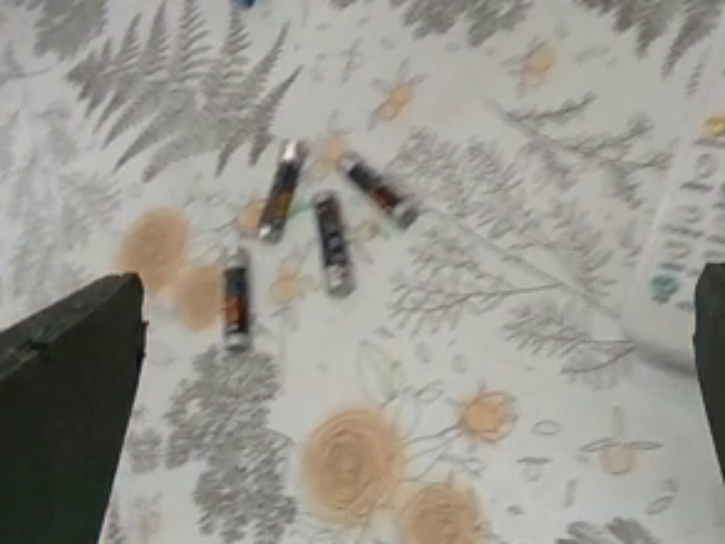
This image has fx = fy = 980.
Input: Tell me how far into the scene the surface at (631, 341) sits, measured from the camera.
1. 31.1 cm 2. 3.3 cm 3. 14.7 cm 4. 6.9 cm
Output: 1
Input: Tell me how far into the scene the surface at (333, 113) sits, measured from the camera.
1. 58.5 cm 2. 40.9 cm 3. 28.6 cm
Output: 2
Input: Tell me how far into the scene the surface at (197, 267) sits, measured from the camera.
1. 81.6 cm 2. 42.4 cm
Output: 2
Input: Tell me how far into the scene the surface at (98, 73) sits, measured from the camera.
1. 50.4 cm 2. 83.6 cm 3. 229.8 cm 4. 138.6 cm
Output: 1
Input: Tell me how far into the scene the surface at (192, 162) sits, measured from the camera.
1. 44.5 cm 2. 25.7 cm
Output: 1
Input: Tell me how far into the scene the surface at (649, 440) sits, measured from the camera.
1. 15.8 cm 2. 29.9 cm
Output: 2
